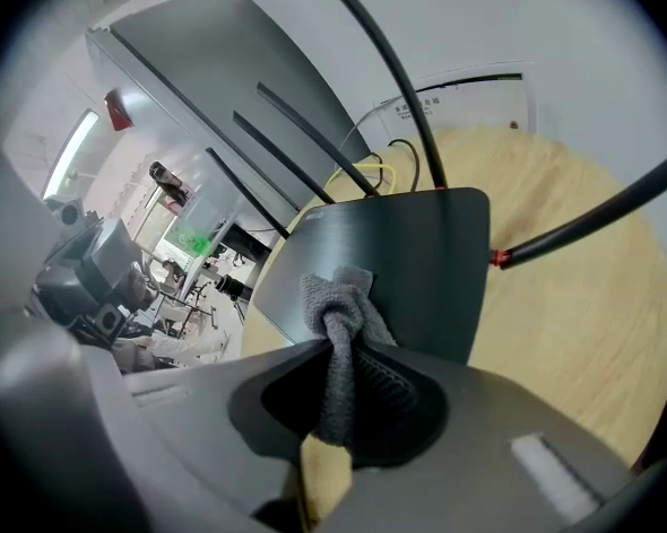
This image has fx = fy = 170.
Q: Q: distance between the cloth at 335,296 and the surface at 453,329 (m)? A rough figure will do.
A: 0.08 m
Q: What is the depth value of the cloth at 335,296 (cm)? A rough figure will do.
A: 11 cm
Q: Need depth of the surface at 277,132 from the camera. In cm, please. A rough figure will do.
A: 38 cm
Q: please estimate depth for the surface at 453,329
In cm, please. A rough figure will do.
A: 8 cm
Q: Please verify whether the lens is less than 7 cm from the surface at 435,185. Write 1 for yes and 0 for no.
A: 0
